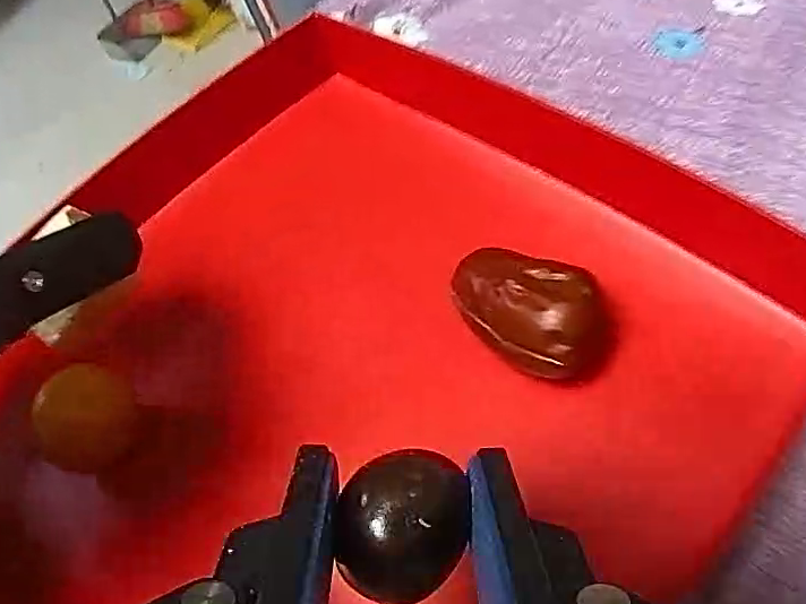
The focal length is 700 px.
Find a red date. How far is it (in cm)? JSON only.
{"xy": [525, 312], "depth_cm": 17.4}
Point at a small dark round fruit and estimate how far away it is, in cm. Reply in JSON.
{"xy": [401, 527], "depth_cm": 10.8}
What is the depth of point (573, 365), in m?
0.173
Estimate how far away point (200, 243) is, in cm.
25.2
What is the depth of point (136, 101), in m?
1.911
